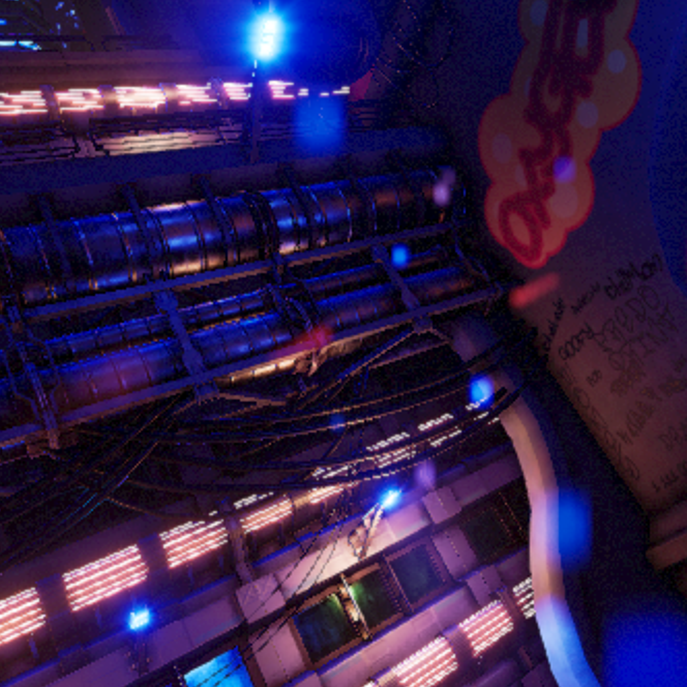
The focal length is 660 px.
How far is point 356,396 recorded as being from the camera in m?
15.5

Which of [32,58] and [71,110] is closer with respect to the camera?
[71,110]

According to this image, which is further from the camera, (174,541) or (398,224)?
(398,224)

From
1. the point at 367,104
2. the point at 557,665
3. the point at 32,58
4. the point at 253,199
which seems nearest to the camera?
the point at 557,665

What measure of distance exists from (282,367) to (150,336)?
2.73m

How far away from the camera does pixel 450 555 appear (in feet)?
55.8

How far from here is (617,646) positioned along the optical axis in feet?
43.0

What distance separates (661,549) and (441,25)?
13.7 m

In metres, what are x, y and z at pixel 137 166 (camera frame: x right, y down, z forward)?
(-4.08, -3.64, 14.05)

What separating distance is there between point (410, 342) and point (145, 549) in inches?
358

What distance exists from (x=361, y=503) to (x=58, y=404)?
310 inches

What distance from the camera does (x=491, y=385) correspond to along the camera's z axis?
633 inches

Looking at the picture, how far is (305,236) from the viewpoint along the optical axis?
600 inches

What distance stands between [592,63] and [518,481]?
1118 centimetres

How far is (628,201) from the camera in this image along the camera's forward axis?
42.8 ft

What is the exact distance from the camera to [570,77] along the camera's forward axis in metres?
13.5

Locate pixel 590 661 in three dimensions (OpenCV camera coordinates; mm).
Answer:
(4841, 6136, 12559)

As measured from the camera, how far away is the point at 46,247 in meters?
12.9

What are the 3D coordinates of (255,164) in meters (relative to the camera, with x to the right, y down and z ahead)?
(-1.86, -4.02, 14.98)

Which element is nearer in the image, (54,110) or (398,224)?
(398,224)

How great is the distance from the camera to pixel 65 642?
46.5ft

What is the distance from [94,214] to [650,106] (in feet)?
37.4

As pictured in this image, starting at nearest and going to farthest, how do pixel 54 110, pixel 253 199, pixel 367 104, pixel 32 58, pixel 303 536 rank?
pixel 253 199
pixel 303 536
pixel 367 104
pixel 54 110
pixel 32 58
